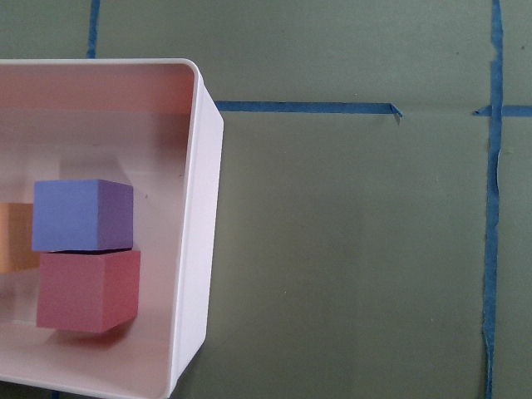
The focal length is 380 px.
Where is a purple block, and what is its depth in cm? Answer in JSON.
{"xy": [80, 215], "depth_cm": 32.3}
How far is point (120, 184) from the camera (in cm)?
35.9
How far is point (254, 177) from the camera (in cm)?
36.8
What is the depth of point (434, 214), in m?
0.342
